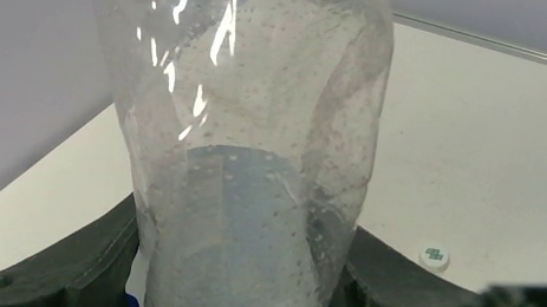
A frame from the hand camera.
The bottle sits 7.5 cm from the gripper's fingertips.
